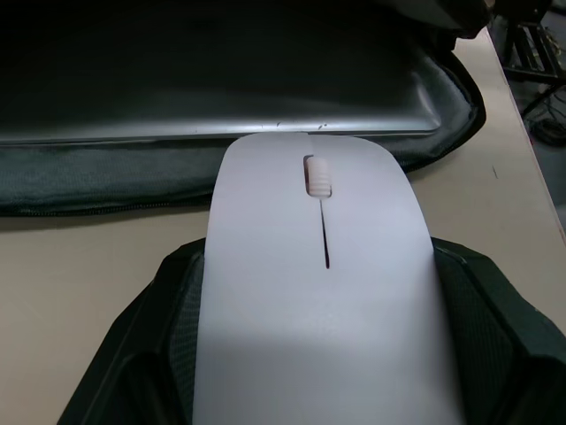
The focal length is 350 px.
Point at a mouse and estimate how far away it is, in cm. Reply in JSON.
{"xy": [325, 331], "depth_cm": 7.2}
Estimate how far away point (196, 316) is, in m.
0.07
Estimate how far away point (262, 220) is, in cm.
8.6
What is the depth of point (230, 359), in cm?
6.9
